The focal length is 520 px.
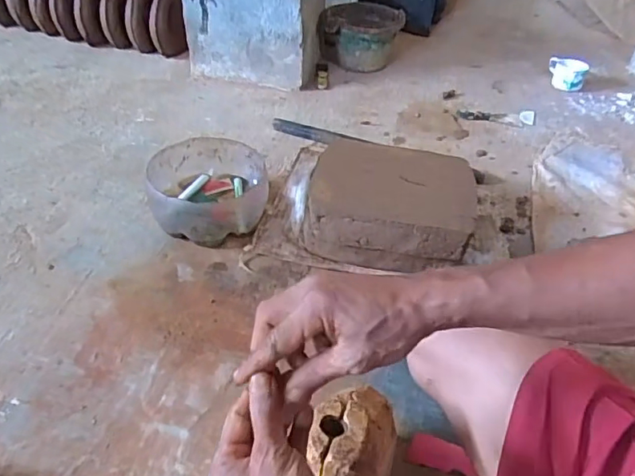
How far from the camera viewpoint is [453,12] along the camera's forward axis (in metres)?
2.05

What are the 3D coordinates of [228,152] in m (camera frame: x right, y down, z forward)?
(-0.194, -0.187, 1.150)

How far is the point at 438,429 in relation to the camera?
769 mm

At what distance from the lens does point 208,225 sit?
3.235ft

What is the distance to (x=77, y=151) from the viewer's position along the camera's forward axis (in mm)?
1258

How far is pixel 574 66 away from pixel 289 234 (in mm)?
1118

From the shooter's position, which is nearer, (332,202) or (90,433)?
(90,433)

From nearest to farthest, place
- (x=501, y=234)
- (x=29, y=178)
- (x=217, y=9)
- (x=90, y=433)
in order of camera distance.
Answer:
(x=90, y=433)
(x=501, y=234)
(x=29, y=178)
(x=217, y=9)

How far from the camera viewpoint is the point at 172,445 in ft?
2.46

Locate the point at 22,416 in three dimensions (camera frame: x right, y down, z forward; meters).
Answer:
(-0.423, 0.256, 0.764)

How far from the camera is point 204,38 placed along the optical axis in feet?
4.98

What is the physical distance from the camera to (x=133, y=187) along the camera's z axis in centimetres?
116.9

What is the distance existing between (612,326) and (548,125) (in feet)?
4.08

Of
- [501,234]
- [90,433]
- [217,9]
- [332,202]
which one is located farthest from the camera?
[217,9]

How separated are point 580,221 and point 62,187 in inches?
45.01

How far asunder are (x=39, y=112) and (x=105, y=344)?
0.82 meters

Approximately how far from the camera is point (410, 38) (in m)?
1.90

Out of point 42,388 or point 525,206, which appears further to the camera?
point 525,206

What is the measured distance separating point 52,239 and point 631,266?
3.329 feet

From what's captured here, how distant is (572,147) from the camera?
4.400 feet

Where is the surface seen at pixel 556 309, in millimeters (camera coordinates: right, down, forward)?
(168, 50, 359)

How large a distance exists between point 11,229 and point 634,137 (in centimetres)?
154.2
